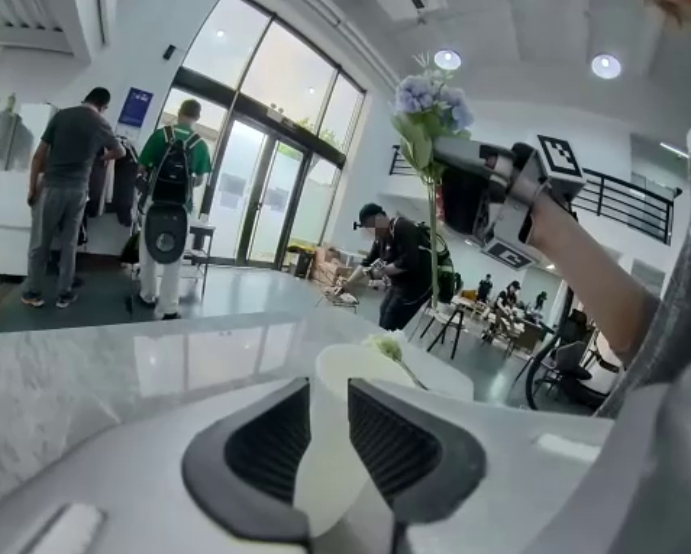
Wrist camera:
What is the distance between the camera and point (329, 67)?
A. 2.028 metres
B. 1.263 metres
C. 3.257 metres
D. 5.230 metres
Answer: C
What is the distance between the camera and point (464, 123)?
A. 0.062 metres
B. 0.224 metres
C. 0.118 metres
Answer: B
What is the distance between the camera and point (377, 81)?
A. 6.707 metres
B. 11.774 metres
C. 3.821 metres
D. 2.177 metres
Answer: C
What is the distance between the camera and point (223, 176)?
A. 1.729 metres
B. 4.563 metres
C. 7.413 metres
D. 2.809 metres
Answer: D
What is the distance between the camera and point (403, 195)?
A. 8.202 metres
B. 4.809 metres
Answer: B
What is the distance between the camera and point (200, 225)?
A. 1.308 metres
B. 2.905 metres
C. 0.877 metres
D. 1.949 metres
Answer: D
